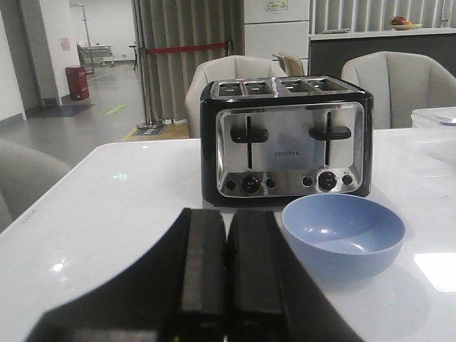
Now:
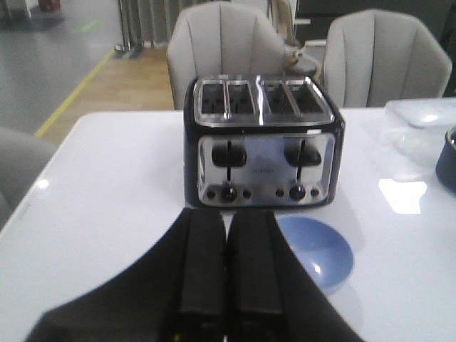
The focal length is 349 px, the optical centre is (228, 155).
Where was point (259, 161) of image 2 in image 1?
[282, 141]
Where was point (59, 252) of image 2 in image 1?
[61, 249]
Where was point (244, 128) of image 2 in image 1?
[263, 100]
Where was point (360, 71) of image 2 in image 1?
[379, 109]
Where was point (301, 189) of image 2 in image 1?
[331, 175]
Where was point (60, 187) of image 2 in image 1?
[69, 196]
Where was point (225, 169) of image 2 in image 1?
[245, 152]
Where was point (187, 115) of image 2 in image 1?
[203, 98]
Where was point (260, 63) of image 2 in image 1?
hidden
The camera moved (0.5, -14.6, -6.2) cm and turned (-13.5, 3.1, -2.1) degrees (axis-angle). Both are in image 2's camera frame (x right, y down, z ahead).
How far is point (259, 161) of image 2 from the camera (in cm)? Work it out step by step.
In image 1: (282, 141)
Lens distortion: small
Without the rotation = (282, 141) rotated by (13.5, -3.1, 2.1) degrees = (266, 58)
Shift in y = 58 - 161 = -103 px
Pixels from centre = 58 - 155 = -97 px
Depth = (focal length * move down - pixels from centre * move ahead) / shift = (349 * (-14.6) - (-97) * (-6.2)) / (-103) = (-5095.4 - 601.4) / (-103) = -5696.8 / (-103) = 55.3 cm
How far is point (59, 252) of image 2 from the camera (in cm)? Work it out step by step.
In image 1: (61, 249)
Lens distortion: small
Without the rotation = (61, 249) rotated by (13.5, -3.1, 2.1) degrees = (41, 160)
Shift in y = 160 - 252 = -92 px
Pixels from centre = 160 - 155 = 5 px
Depth = (focal length * move down - pixels from centre * move ahead) / shift = (349 * (-14.6) - 5 * (-6.2)) / (-92) = (-5095.4 - (-31)) / (-92) = -5064.4 / (-92) = 55.0 cm
